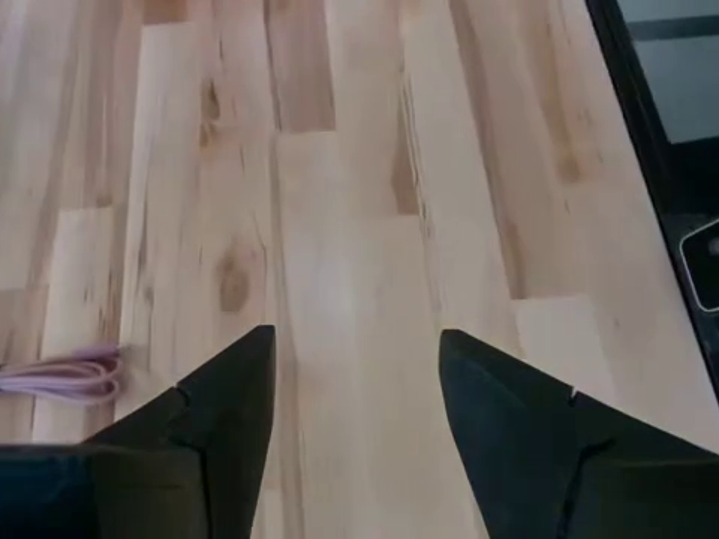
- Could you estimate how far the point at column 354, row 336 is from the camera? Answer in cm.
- 27 centimeters
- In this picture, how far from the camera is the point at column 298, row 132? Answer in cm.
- 31 centimeters
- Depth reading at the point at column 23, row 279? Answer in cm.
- 27 centimeters
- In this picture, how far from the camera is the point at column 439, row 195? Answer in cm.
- 30 centimeters
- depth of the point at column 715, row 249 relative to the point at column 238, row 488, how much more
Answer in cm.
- 19 centimeters
